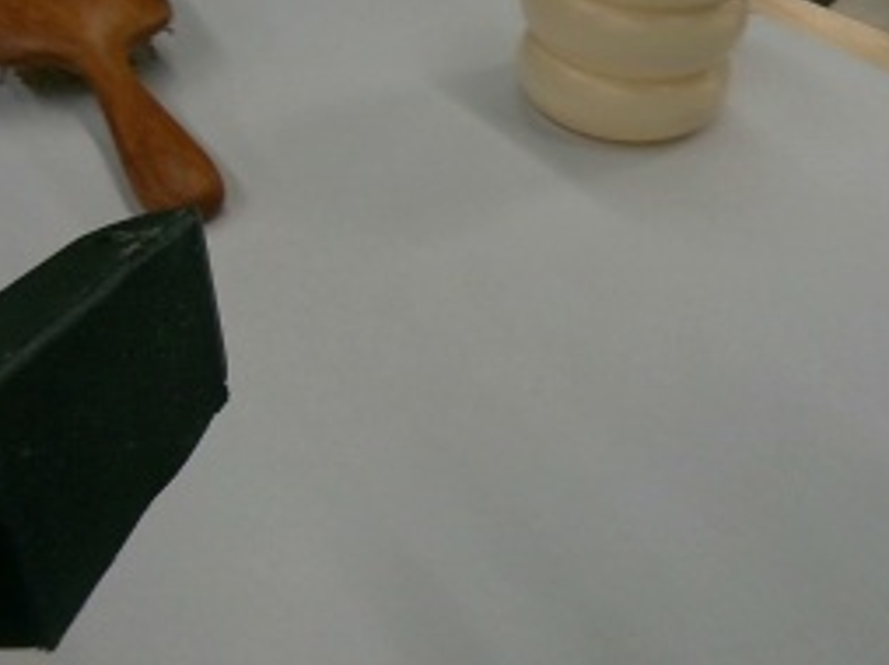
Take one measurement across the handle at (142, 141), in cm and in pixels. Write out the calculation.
Actual size ≈ 2.3 cm
Edges: (120, 153), (176, 125)
Apparent size = √((176 − 120)² + (153 − 125)²) = 63 px
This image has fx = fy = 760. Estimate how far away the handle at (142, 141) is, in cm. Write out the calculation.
Depth = focal length × actual size ÷ apparent size = 760 × 2.3 ÷ 63 = 27.7 cm
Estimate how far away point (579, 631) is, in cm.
18.5
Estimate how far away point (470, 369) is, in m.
0.24
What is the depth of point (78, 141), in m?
0.32
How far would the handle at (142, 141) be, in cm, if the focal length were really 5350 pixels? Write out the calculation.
Depth = focal length × actual size ÷ apparent size = 5350 × 2.3 ÷ 63 = 195.3 cm
